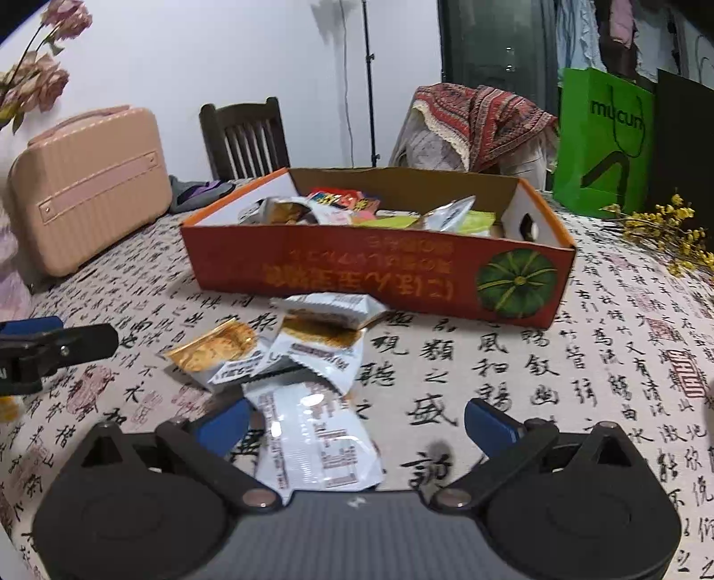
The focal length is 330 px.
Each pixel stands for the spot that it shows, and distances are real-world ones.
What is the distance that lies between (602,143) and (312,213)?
19.30 inches

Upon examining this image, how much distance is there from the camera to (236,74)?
0.84 meters

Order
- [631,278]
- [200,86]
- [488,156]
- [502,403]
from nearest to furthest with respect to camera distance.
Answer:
[502,403] → [631,278] → [200,86] → [488,156]

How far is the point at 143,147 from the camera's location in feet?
1.48

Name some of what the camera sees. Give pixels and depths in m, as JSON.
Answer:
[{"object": "open red cardboard box", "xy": [357, 262], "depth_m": 0.241}, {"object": "white packet", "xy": [313, 441], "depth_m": 0.156}]

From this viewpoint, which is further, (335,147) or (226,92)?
(335,147)

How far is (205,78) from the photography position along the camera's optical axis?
0.72 m

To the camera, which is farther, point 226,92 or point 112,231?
point 226,92

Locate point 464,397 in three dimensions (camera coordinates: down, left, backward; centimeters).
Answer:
(4.5, -6.4, -18.8)

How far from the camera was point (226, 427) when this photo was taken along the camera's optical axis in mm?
107

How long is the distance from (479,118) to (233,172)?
0.82 m

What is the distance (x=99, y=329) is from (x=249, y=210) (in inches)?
10.21

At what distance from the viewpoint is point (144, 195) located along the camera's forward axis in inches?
19.31

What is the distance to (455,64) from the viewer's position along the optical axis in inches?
56.08

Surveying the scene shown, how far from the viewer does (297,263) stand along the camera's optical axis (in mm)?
256

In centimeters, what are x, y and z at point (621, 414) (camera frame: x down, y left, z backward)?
(6.0, -17.1, -15.9)

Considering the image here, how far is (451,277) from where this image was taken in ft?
0.75
